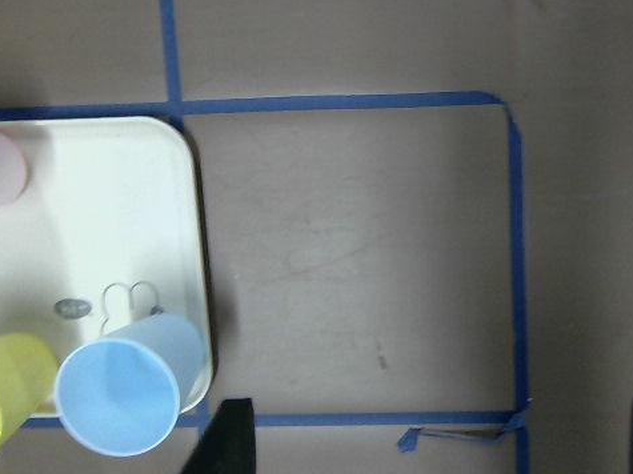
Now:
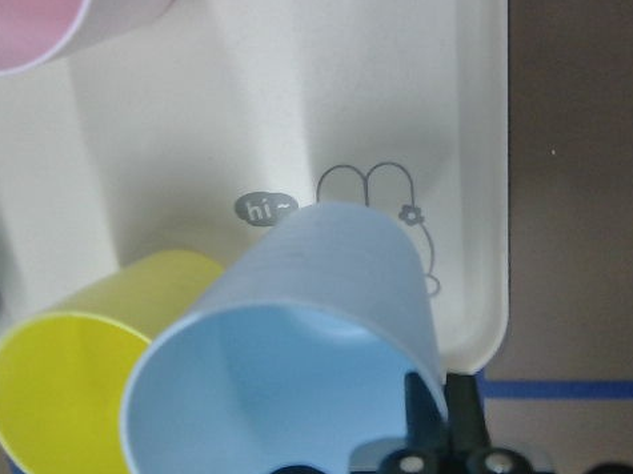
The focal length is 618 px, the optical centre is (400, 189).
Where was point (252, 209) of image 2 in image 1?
[64, 309]
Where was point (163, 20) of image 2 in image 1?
[16, 203]
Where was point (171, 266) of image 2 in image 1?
[9, 343]
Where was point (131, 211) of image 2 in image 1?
out of view
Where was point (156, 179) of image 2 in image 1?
[9, 291]
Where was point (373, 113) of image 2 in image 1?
[134, 254]
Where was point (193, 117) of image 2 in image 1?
[32, 256]
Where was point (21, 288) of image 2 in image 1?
out of view
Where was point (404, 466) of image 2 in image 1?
on the gripper
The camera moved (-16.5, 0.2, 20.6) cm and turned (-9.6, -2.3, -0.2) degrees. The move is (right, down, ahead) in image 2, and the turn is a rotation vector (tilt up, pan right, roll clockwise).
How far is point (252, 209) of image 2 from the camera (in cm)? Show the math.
Same point in image 1: (64, 309)
Lens distortion: small
With the camera's turn undone = (64, 309) rotated by (9.6, 2.3, 0.2) degrees = (101, 202)
Parallax in x = 101 - 252 = -151 px
Pixels from centre = 101 - 400 = -299 px
Depth = (focal length × move right - pixels from centre × move ahead) / parallax = (618 × (-16.5) - (-299) × 20.6) / (-151) = (-10197 - (-6159.4)) / (-151) = -4037.6 / (-151) = 26.7 cm
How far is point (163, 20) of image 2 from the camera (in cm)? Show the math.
Same point in image 1: (16, 203)
Lens distortion: small
With the camera's turn undone = (16, 203) rotated by (9.6, 2.3, 0.2) degrees = (46, 98)
Parallax in x = 46 - 163 = -117 px
Pixels from centre = 46 - 400 = -354 px
Depth = (focal length × move right - pixels from centre × move ahead) / parallax = (618 × (-16.5) - (-354) × 20.6) / (-117) = (-10197 - (-7292.4)) / (-117) = -2904.6 / (-117) = 24.8 cm
